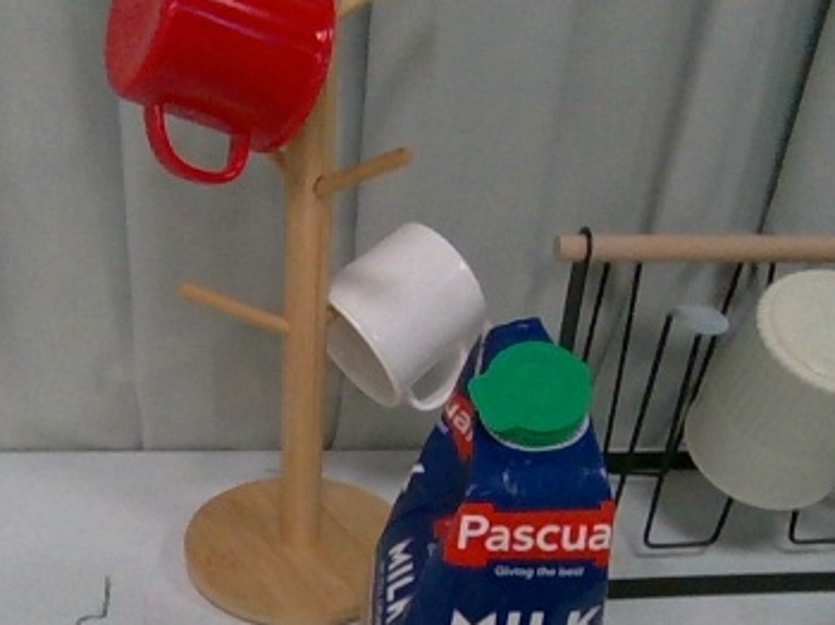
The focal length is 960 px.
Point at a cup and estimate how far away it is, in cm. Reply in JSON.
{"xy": [223, 32], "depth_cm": 34.4}
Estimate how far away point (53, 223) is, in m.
0.516
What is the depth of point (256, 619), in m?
0.480
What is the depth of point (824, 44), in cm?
48.5
